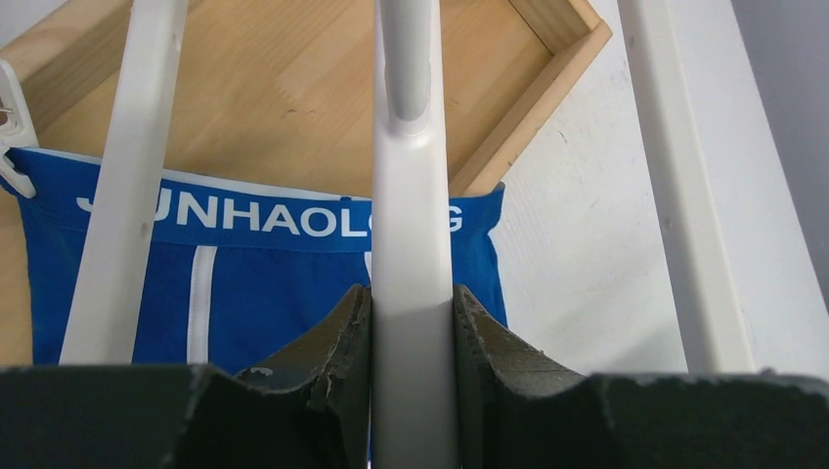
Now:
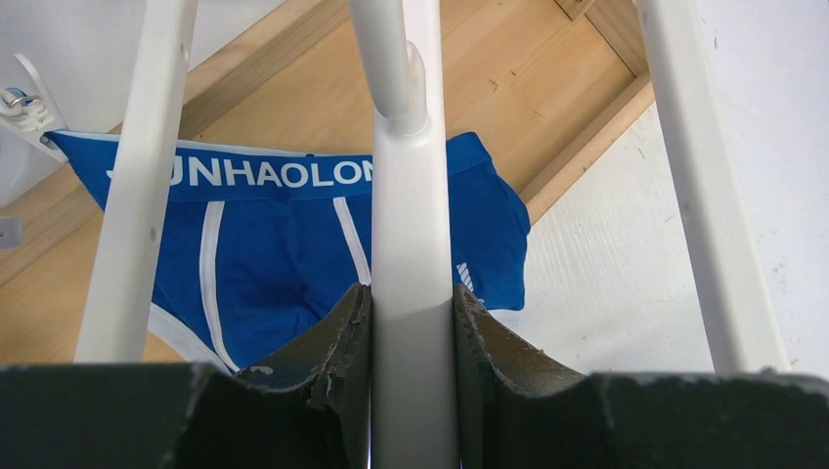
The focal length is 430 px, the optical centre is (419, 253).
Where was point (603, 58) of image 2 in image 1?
[518, 35]
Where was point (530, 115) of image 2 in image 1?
[446, 103]
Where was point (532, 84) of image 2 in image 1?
[445, 67]
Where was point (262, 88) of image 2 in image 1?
[105, 86]
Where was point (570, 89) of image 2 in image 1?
[487, 71]
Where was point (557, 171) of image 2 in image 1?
[481, 168]
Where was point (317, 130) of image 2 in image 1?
[188, 136]
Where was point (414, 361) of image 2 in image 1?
moved
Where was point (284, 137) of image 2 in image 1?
hidden
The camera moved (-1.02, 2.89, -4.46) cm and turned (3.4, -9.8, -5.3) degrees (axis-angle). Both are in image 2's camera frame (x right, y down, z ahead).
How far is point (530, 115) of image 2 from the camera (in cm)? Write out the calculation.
In image 1: (446, 103)
Lens distortion: small
Without the rotation = (446, 103) rotated by (-3.4, 9.8, 5.3) degrees = (533, 134)
Parallax in y = 134 - 115 = 19 px
Pixels from centre = 134 - 253 = -119 px
Depth = (focal length * move down - pixels from centre * move ahead) / parallax = (430 * 2.89 - (-119) * (-4.46)) / 19 = (1242.7 - 530.74) / 19 = 711.96 / 19 = 37.5 cm
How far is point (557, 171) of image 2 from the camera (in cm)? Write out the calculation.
In image 1: (481, 168)
Lens distortion: small
Without the rotation = (481, 168) rotated by (-3.4, 9.8, 5.3) degrees = (564, 201)
Parallax in y = 201 - 171 = 30 px
Pixels from centre = 201 - 253 = -52 px
Depth = (focal length * move down - pixels from centre * move ahead) / parallax = (430 * 2.89 - (-52) * (-4.46)) / 30 = (1242.7 - 231.92) / 30 = 1010.78 / 30 = 33.7 cm
